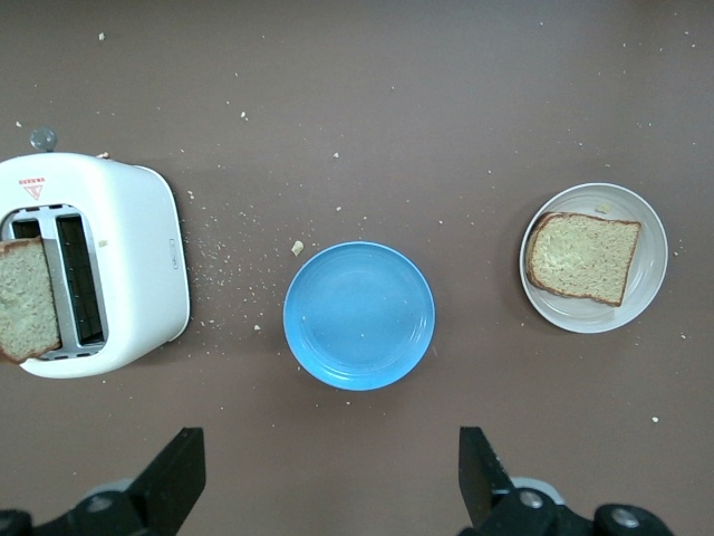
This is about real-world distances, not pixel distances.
need distance the spot at (216, 480) to the spot at (654, 334)
Round it. Say it as you would aloud.
Twenty-six inches.
What is the true 3D distance from the spot at (423, 94) to the spot at (577, 292)? Round it. Say it as you would aloud.
Thirteen inches.
How far does the spot at (420, 66) lie from the point of view of this shot? Round it. Say it as you would aloud.
Twenty-two inches.
Please compute the straight-line distance between the spot at (322, 72) and the spot at (385, 465). Round it. Say it as you would aloud.
Twenty-one inches.
What distance is the spot at (216, 480) from the camera at? Round it. Say it as you would aloud.
Twenty-four inches.
Less than 50 inches from the camera: is that where the spot at (385, 465) is?
Yep.
Let me know the depth of the spot at (577, 292). Round it. Say it as you would aloud.
Twenty-two inches.
10 inches: is the spot at (423, 94) farther than that from the camera?
Yep.
